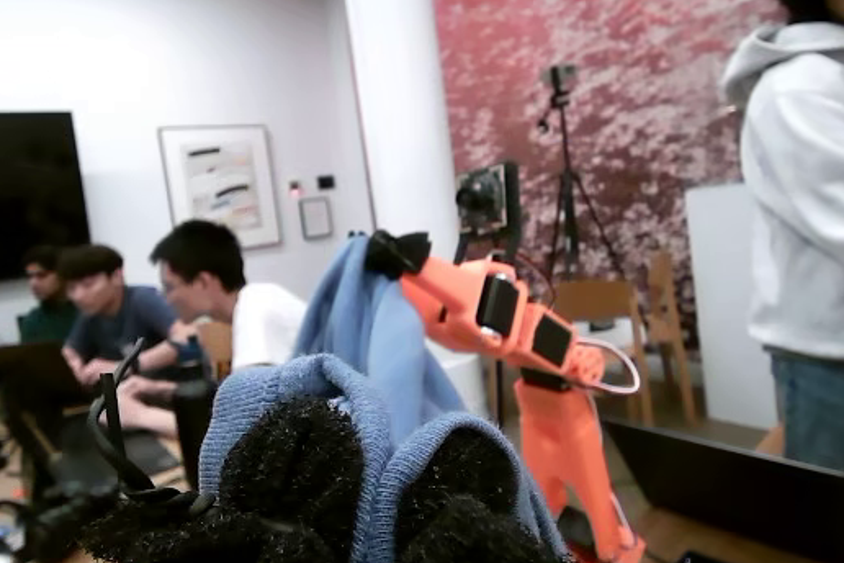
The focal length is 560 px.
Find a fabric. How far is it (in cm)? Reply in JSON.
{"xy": [818, 84], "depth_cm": 68.8}
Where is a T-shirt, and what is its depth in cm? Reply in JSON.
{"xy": [269, 313], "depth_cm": 116.1}
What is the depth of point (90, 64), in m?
2.754
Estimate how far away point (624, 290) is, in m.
1.652
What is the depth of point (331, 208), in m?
3.383
